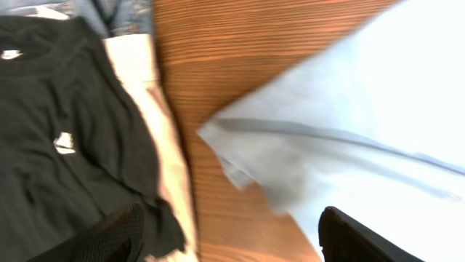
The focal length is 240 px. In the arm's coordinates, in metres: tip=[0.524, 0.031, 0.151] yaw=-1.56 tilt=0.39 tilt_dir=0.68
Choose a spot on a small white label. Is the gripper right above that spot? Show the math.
Small white label: pixel (11, 54)
Spot straight below the gripper: (269, 143)
Error right in the image ≈ -0.260 m
Error up in the image ≈ 0.089 m
Image right, in the arm's axes = (cos(yaw), sin(yaw)) = (cos(-1.56), sin(-1.56)) = (0.011, -1.000)
Image up, in the arm's axes = (-sin(yaw), cos(yaw)) = (1.000, 0.011)
Move = error right * image right + error up * image up = -0.260 * (0.011, -1.000) + 0.089 * (1.000, 0.011) = (0.086, 0.261) m
Goal = tip + move = (0.524, 0.031) + (0.086, 0.261) = (0.610, 0.292) m
Length of the move = sqrt(0.086^2 + 0.261^2) = 0.275 m
Lined up (within 0.02 m)? 0.275 >= 0.02, so no
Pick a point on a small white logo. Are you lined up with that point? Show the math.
Small white logo: pixel (63, 144)
Spot straight below the gripper: (269, 143)
Error right in the image ≈ -0.205 m
Error up in the image ≈ -0.003 m
Image right, in the arm's axes = (cos(yaw), sin(yaw)) = (cos(-1.56), sin(-1.56)) = (0.011, -1.000)
Image up, in the arm's axes = (-sin(yaw), cos(yaw)) = (1.000, 0.011)
Move = error right * image right + error up * image up = -0.205 * (0.011, -1.000) + (-0.003) * (1.000, 0.011) = (-0.005, 0.205) m
Goal = tip + move = (0.524, 0.031) + (-0.005, 0.205) = (0.519, 0.236) m
Length of the move = sqrt((-0.005)^2 + 0.205^2) = 0.205 m
Lined up (within 0.02 m)? 0.205 >= 0.02, so no
